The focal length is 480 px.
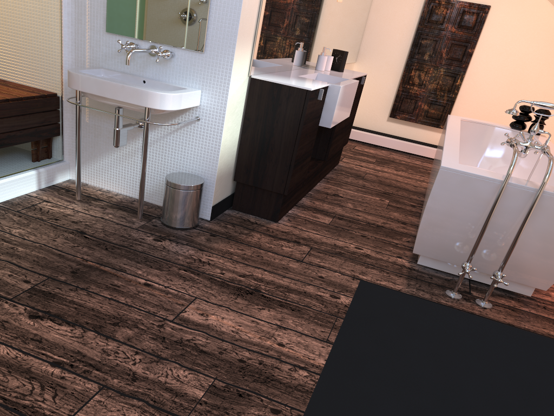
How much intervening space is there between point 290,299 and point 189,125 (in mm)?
1163

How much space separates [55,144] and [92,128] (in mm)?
251

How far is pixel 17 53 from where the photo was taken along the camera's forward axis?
2490 millimetres

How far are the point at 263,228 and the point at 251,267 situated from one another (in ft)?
1.68

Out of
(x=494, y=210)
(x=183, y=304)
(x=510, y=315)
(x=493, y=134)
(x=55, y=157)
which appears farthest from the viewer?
(x=493, y=134)

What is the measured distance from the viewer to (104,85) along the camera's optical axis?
7.89 ft

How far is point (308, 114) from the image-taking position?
2.77 metres

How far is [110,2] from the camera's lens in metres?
2.59

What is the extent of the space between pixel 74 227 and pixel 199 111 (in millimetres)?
918

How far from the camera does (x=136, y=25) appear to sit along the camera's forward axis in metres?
2.59

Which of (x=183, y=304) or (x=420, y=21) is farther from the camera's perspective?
(x=420, y=21)

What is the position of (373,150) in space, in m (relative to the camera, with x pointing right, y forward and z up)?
(1.08, 5.40, 0.86)

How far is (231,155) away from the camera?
2.90m

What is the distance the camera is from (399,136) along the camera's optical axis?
18.7ft

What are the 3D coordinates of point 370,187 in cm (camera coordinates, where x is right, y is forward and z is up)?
(80, 409, 34)

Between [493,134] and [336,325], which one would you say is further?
[493,134]

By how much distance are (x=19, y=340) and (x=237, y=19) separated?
1767 millimetres

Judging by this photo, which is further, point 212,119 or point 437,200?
point 212,119

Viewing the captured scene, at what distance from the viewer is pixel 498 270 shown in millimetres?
2428

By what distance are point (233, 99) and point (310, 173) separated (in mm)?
1041

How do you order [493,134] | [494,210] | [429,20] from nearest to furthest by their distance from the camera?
[494,210] → [493,134] → [429,20]

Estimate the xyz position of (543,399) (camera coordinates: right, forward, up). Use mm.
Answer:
(368, 660, -237)

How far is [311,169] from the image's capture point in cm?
355
